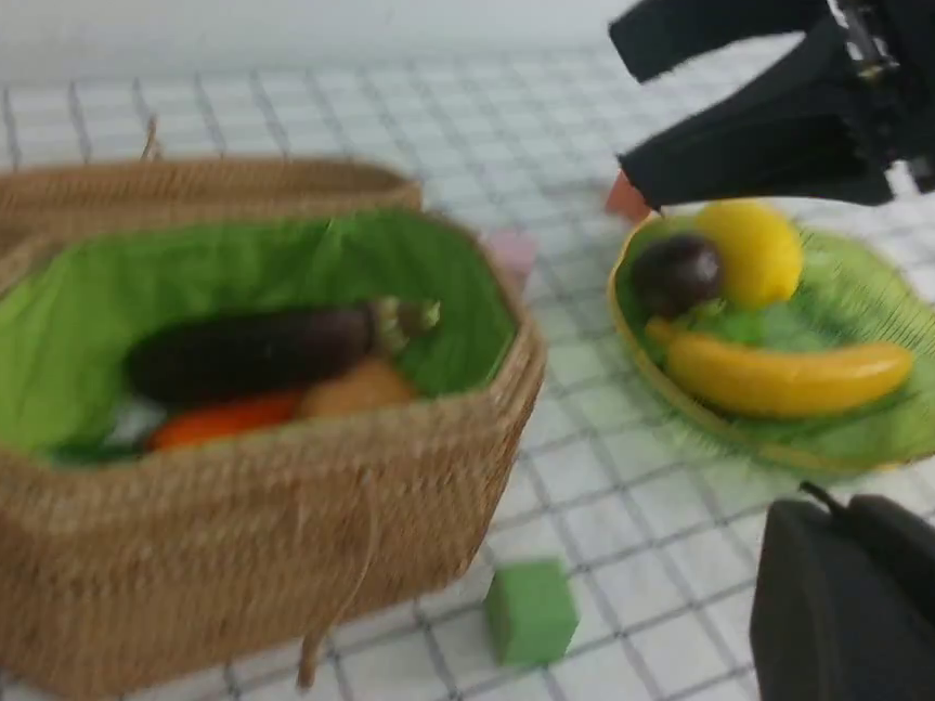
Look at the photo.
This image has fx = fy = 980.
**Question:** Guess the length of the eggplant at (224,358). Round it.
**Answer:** roughly 17 cm

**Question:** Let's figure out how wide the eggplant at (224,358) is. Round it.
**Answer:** roughly 4 cm

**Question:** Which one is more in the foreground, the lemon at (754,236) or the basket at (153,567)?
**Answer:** the basket

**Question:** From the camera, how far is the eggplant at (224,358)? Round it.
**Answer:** roughly 51 cm

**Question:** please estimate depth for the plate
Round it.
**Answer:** roughly 73 cm

